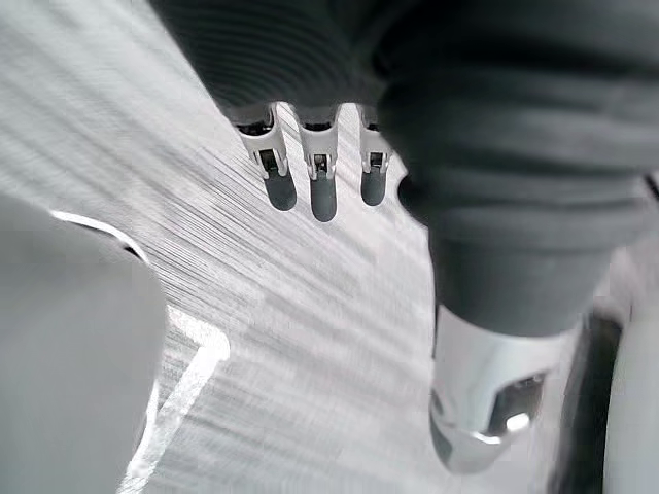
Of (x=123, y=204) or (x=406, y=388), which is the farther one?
(x=406, y=388)

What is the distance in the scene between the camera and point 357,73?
0.213 feet

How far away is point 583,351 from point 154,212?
4.411 ft

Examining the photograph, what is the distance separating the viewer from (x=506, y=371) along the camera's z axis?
0.223 ft

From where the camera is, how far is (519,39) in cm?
4.1

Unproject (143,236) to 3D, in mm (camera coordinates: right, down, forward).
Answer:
(-295, -29, 469)

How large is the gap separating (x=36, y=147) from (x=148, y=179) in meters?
0.14

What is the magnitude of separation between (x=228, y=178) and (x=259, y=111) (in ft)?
1.55

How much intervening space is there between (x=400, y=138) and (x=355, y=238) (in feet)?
1.98

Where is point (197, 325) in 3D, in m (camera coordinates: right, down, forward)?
(-0.227, 0.113, 0.497)

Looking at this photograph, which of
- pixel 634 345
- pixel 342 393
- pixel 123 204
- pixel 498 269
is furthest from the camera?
pixel 634 345

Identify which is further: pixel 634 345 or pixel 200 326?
pixel 634 345

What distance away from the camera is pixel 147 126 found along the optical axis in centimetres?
48.2

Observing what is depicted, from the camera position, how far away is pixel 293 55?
68 mm

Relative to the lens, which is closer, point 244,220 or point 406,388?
point 244,220

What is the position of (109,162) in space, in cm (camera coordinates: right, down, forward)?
(-33.6, -13.7, 45.5)

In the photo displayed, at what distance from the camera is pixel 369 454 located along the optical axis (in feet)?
2.09

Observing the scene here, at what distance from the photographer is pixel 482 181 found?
54 mm

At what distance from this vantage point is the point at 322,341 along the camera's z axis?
604mm

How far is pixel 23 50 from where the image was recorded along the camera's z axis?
16.22 inches

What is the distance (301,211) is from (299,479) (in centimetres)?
49.2

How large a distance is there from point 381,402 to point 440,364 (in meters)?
0.65

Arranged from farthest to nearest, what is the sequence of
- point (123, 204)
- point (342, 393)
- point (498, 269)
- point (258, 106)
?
point (342, 393) → point (123, 204) → point (258, 106) → point (498, 269)
